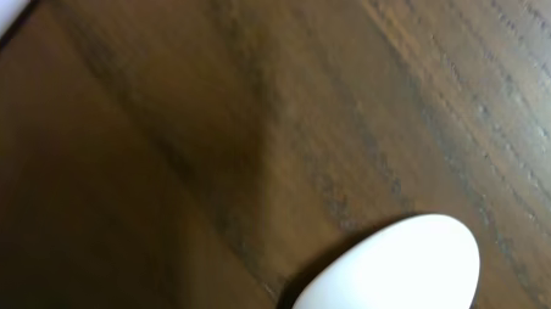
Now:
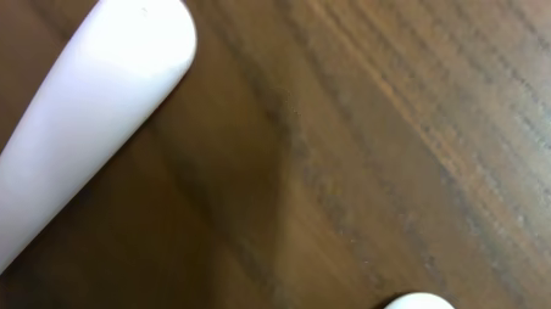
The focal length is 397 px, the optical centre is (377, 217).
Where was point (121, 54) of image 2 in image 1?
out of view
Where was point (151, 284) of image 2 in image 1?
[70, 193]
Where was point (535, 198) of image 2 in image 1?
[497, 87]
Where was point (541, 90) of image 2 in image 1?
out of view
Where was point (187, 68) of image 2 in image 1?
out of view
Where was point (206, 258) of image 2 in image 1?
[132, 162]
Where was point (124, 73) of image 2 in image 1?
out of view
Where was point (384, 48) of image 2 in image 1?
out of view
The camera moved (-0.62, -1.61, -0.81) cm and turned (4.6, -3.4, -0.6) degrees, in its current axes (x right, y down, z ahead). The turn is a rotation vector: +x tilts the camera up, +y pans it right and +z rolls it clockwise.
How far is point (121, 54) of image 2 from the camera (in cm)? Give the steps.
Match in image 1: out of view, so can't triangulate
Estimated depth ≈ 8.8 cm
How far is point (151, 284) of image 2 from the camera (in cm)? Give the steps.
Match in image 1: (70, 193)
Lens distortion: small
Corrected for the turn = (70, 193) rotated by (-4.6, 3.4, 0.6) degrees = (107, 222)
Shift in y = 222 − 284 = -62 px
Pixels from centre = 222 − 217 = 5 px
Depth = (focal length × move down − pixels from centre × move ahead) ÷ shift = (397 × (-1.61) − 5 × (-0.81)) ÷ (-62) = (-639.17 − (-4.05)) ÷ (-62) = -635.12 ÷ (-62) = 10.2 cm
